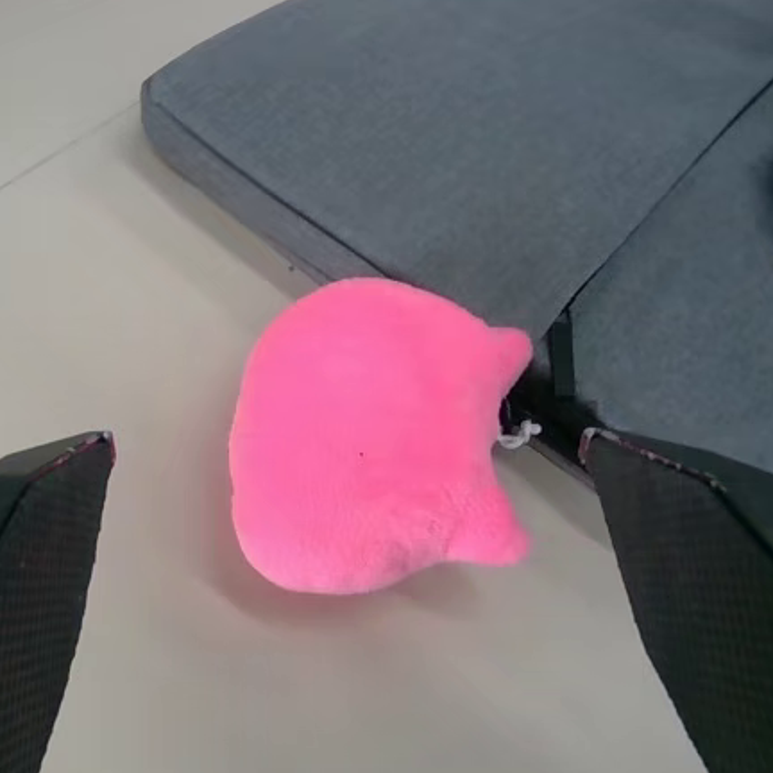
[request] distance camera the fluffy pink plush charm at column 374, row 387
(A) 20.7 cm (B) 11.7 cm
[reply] (A) 20.7 cm
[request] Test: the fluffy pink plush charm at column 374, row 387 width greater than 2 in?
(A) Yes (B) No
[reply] (A) Yes
